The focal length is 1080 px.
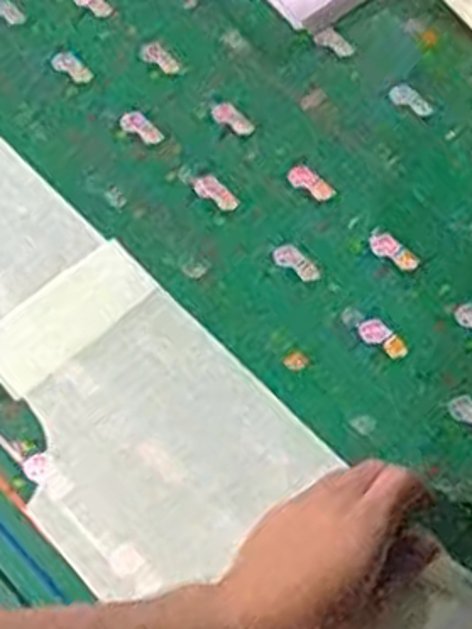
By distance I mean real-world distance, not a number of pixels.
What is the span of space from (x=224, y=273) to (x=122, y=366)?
0.09m

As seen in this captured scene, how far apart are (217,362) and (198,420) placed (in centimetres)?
3.7

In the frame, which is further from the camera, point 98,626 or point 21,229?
point 21,229

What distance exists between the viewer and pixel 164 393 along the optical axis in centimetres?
65.6

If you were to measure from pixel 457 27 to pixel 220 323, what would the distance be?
300 mm

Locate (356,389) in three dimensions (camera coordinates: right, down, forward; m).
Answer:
(0.073, 0.046, 0.656)

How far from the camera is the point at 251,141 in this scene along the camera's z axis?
755 mm

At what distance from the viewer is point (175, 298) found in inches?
26.90

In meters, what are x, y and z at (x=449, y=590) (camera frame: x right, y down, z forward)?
(0.117, 0.151, 0.589)

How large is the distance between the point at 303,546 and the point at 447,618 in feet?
0.33

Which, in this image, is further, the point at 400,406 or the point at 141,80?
the point at 141,80

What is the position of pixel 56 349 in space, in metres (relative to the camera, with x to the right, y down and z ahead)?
(-0.110, 0.021, 0.674)

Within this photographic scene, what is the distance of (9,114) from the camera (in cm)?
78.1

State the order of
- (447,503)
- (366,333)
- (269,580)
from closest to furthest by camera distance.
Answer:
(269,580)
(447,503)
(366,333)

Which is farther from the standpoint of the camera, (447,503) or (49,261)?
(49,261)

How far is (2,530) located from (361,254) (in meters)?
0.28

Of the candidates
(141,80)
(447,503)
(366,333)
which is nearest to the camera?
(447,503)

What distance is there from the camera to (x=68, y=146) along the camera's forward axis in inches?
30.13

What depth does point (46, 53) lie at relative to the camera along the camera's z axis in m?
0.81

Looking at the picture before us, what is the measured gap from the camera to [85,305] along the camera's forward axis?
27.16 inches

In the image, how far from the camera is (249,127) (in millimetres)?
763

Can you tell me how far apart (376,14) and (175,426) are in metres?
0.36

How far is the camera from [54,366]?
67.0cm
